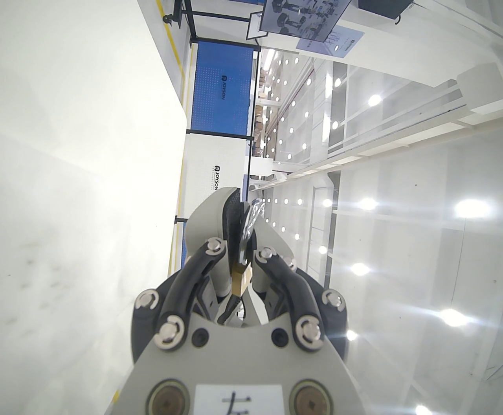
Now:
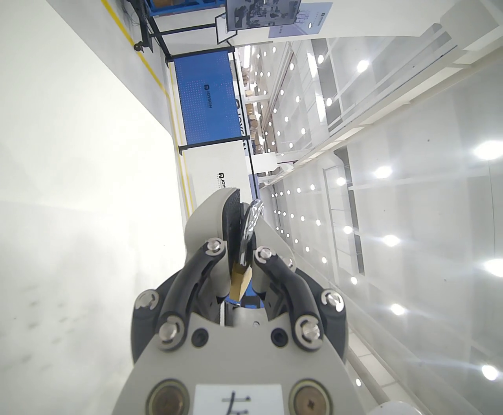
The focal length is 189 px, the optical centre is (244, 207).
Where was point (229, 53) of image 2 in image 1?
[255, 52]
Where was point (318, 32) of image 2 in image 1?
[343, 57]
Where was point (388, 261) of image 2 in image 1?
[352, 287]
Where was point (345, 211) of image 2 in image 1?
[324, 232]
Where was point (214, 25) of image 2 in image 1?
[248, 20]
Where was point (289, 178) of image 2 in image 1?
[279, 187]
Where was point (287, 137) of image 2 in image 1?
[288, 147]
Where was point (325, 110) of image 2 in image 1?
[329, 132]
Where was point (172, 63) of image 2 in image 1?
[195, 45]
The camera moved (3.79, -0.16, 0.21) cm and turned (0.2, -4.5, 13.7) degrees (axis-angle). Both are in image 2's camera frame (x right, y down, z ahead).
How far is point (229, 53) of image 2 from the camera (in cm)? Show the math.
Match in image 1: (255, 52)
Lens distortion: too large to triangulate
Estimated depth ≈ 283.2 cm
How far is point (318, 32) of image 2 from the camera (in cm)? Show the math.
Match in image 1: (343, 57)
Lens distortion: too large to triangulate
Estimated depth ≈ 272.3 cm
